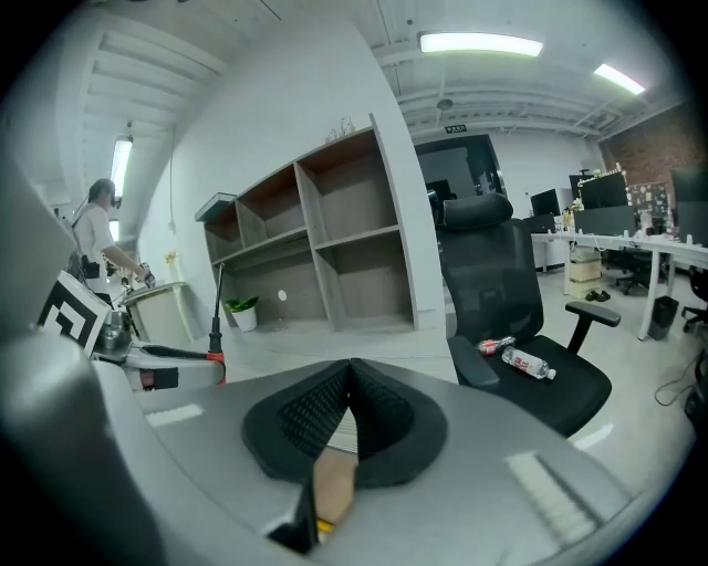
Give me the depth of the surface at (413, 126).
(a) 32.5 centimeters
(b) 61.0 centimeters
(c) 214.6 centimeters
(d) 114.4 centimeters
(c)
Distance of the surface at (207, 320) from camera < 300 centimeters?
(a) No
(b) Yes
(b)
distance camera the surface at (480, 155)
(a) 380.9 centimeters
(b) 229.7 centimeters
(b)
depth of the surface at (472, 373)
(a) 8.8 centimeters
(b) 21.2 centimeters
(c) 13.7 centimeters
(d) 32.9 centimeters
(d)
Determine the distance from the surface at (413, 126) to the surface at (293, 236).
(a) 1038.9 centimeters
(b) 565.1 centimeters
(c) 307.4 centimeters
(c)
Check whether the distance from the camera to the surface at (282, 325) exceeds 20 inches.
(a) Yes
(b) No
(a)
